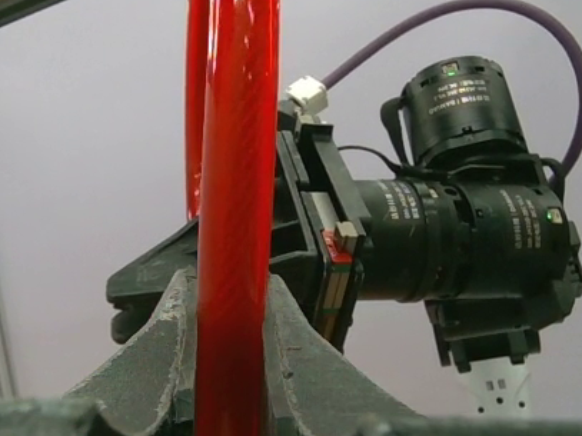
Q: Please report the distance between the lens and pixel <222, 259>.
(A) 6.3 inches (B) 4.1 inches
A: (B)
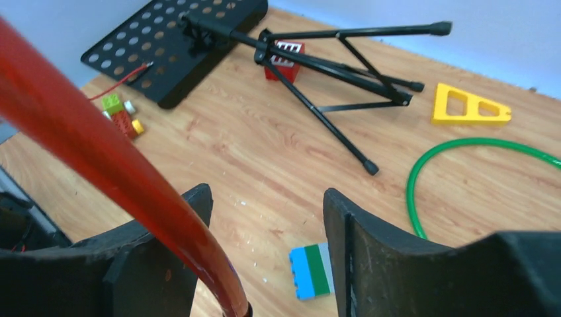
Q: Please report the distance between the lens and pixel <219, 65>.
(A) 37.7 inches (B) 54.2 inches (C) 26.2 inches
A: (C)
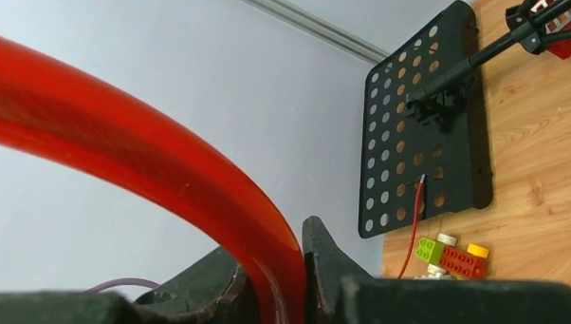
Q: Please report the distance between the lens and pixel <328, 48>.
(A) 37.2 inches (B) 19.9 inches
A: (A)
